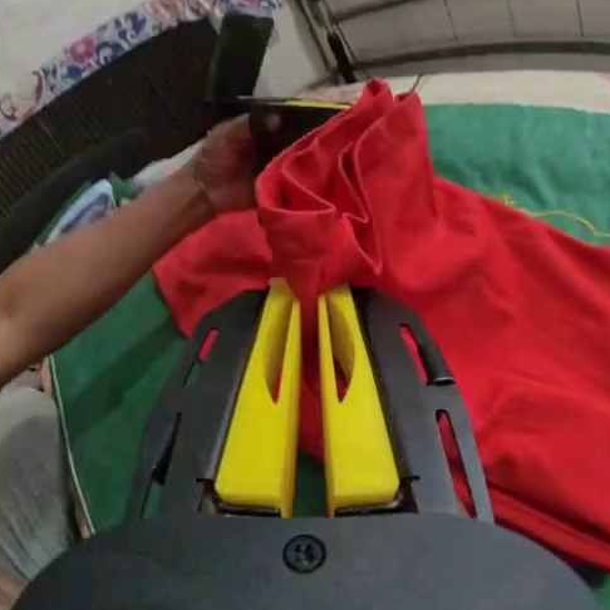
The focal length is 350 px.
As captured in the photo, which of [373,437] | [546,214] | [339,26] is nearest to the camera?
[373,437]

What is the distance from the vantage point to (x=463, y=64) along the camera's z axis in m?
1.055

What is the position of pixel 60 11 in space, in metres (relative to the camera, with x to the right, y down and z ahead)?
(-0.871, -0.997, 0.781)

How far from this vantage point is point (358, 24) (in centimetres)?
118.6

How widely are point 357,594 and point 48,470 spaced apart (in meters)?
0.506

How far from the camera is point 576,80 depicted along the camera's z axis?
1.498ft

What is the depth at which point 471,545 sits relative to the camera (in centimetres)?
4.4

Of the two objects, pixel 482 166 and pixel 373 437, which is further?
pixel 482 166

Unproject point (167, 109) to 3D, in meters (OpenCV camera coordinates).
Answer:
(-0.489, -0.674, 1.063)

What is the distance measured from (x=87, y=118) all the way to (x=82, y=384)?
0.922m

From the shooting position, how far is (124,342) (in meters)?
0.487

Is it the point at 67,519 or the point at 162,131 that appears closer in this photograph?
the point at 67,519

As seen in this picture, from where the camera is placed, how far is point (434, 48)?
1.084 meters

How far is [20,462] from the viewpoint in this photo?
34.1cm

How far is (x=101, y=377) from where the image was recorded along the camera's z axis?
1.496 ft

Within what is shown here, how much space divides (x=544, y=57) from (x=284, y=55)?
1114mm

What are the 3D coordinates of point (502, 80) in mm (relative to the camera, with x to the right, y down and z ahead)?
(403, -452, 556)

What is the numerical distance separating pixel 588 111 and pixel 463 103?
214 millimetres

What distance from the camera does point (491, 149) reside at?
1.338 feet

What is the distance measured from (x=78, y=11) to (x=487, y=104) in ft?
4.438

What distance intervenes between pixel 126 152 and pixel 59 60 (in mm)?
630

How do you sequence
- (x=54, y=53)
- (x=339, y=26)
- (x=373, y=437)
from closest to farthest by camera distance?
1. (x=373, y=437)
2. (x=54, y=53)
3. (x=339, y=26)

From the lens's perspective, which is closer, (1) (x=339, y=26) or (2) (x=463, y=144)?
(2) (x=463, y=144)
